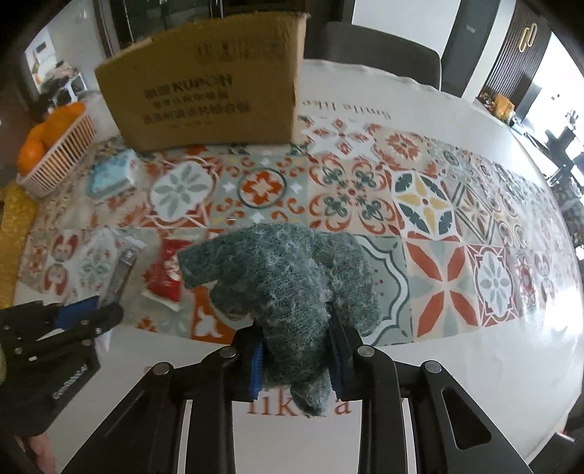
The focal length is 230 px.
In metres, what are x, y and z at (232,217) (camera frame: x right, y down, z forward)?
(-0.059, -0.032, 0.204)

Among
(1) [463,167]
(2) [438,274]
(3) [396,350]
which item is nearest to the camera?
(3) [396,350]

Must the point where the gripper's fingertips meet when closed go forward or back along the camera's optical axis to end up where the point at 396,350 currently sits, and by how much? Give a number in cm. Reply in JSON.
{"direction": "forward", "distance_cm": 3.2}

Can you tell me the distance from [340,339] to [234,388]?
4.5 cm

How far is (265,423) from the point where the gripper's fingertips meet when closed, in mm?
99

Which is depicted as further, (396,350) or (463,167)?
(463,167)

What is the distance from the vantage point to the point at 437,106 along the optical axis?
35.0 centimetres

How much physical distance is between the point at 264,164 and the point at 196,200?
8.3cm

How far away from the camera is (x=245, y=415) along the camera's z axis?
136 mm

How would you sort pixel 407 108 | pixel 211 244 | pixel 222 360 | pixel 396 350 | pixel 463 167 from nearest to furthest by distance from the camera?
pixel 222 360
pixel 211 244
pixel 396 350
pixel 463 167
pixel 407 108

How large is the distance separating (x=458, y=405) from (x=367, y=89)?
47.8 centimetres

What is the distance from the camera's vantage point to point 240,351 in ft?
0.254

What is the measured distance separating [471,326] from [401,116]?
1.102 feet

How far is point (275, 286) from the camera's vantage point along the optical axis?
9.1cm

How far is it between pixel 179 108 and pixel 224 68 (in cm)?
7.2

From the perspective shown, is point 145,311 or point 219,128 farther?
point 219,128

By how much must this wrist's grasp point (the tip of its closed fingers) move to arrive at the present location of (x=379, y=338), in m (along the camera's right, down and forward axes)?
(0.068, 0.035, 0.036)

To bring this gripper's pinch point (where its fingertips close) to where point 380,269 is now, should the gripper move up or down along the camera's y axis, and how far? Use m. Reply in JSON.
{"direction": "up", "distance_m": 0.020}

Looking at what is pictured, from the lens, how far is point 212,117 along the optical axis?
0.203m

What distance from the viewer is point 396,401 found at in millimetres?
49

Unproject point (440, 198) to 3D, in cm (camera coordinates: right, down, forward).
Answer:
(17.8, -6.5, 23.0)

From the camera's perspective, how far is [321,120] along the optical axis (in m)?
0.275

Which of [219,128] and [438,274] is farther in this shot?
[219,128]

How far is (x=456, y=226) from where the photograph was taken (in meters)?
0.215

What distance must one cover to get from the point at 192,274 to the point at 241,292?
0.025 m

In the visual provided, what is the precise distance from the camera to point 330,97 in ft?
1.013

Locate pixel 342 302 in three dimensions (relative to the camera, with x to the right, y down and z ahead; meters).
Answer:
(0.026, 0.028, 0.121)
